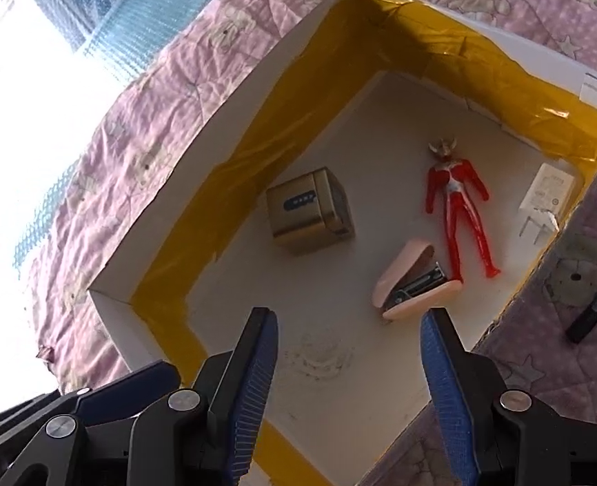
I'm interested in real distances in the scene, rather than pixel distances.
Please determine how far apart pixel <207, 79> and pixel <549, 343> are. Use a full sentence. The actual distance between pixel <207, 79> and pixel <549, 343> is close to 43.9cm.
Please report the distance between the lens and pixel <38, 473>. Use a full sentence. The estimated depth of pixel <38, 473> from the camera is 6.2cm.
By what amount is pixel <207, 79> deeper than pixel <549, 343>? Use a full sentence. The range offset of pixel <207, 79> beyond pixel <549, 343> is 21.1cm.
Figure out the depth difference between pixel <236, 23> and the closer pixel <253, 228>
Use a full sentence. From the camera, pixel <236, 23> is more distant than pixel <253, 228> by 7.4cm.
